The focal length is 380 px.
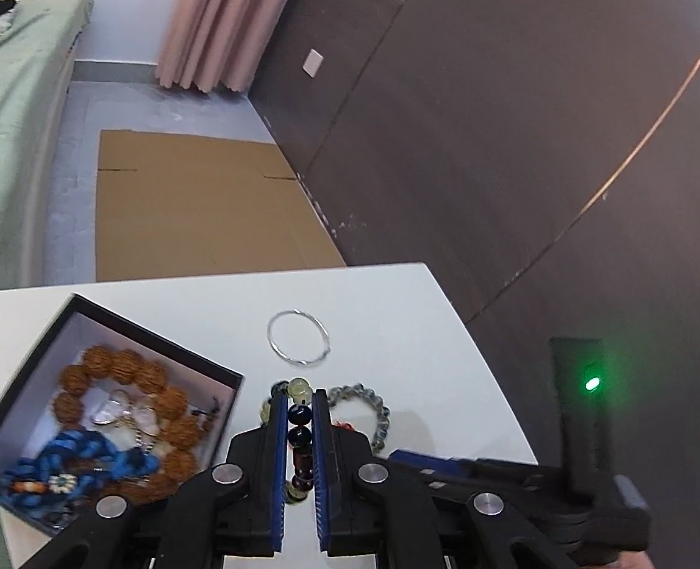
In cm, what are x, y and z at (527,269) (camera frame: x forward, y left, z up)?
(70.7, -36.3, 3.4)

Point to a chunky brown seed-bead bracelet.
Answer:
(131, 368)

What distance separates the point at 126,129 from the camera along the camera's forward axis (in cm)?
105.0

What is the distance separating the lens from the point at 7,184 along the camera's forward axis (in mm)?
251

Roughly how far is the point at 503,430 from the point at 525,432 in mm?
446

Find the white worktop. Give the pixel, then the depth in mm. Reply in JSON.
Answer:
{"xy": [417, 344], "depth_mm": 362}

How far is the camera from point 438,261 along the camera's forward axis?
87.9cm

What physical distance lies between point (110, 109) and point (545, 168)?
1398 mm

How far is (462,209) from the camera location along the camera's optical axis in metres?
0.818

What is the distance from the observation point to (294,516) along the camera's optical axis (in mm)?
203

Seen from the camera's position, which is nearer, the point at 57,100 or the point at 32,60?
the point at 32,60

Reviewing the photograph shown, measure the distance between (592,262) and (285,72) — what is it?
51.15 inches

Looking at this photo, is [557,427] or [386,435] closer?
[386,435]

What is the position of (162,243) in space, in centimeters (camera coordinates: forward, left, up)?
(84.1, 45.8, 10.7)

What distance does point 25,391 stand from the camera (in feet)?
0.413

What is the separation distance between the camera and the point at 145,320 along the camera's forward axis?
234 millimetres

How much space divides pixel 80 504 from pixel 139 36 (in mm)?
1681

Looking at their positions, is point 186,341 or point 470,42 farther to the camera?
point 470,42

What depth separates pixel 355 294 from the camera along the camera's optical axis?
0.363m
